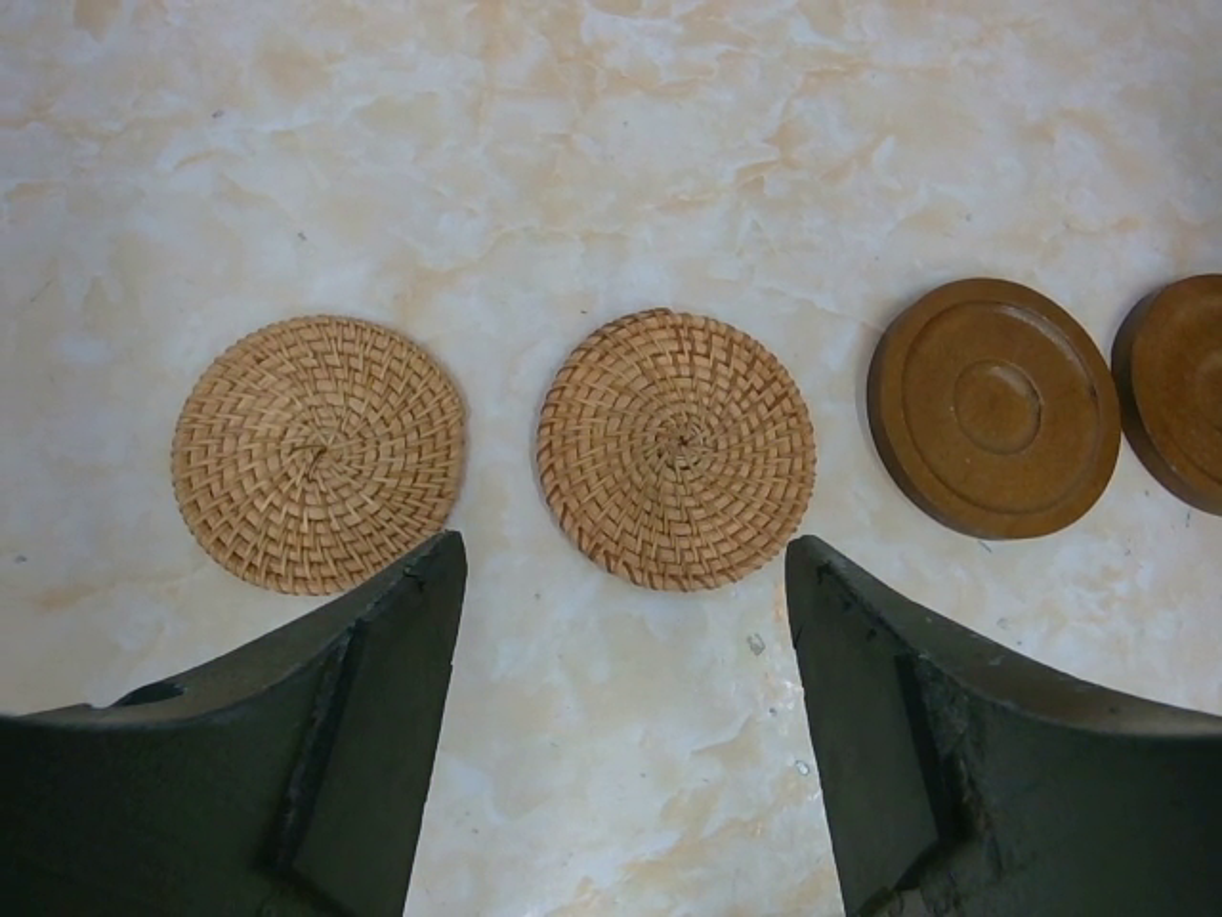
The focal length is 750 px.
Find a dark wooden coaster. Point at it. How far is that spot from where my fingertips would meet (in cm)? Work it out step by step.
Where the fingertips would meet: pixel (625, 555), depth ≈ 14.9 cm
Dark wooden coaster: pixel (1169, 342), depth ≈ 32.3 cm
Forward = object depth - fingertip depth = 32.3 - 14.9 = 17.4 cm
Right of the fingertips ≈ 24.0 cm
Down from the fingertips ≈ -7.0 cm
Distance = √(forward² + right² + down²) = √(17.4² + 24.0² + (-7.0)²) = 30.5 cm
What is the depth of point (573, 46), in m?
0.313
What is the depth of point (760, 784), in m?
0.268
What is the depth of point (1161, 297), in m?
0.327
